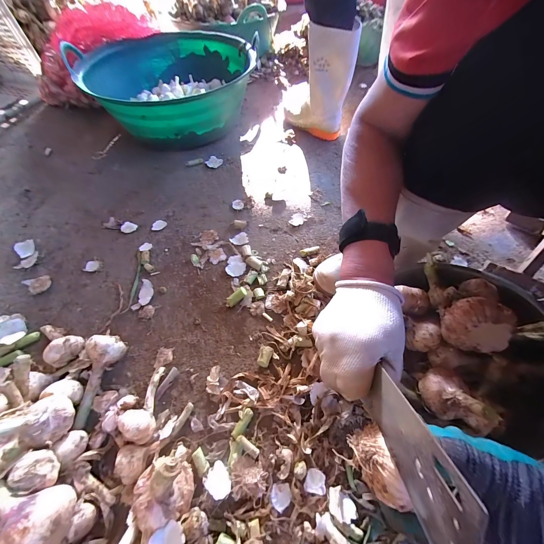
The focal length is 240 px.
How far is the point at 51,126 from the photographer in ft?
3.026

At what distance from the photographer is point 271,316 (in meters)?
0.479

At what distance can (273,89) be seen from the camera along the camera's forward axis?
3.371 feet

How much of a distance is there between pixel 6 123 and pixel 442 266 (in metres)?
1.470

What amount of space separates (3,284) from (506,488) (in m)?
0.832

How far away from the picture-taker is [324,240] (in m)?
0.588

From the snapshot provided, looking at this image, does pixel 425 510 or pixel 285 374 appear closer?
pixel 425 510

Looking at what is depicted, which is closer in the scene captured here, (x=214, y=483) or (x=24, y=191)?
(x=214, y=483)

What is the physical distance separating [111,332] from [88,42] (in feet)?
3.625

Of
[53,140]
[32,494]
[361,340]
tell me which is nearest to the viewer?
[361,340]

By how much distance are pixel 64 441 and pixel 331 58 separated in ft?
3.151

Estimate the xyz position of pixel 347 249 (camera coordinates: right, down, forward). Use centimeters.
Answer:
(8.4, -2.5, 26.9)

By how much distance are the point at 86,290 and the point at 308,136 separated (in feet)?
2.580

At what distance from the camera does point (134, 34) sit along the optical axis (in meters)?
0.919

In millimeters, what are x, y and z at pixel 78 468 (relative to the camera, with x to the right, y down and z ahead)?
(-269, 272, 338)

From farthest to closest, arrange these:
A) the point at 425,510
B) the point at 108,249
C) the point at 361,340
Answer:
the point at 108,249 > the point at 361,340 > the point at 425,510

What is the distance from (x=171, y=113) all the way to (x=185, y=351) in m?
0.619

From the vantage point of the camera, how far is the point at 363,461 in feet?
0.565

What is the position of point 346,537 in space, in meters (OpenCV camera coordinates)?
(0.094, 0.334, 0.307)

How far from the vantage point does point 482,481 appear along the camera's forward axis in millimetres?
141

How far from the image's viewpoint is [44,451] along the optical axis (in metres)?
0.314

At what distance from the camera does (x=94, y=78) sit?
0.778m
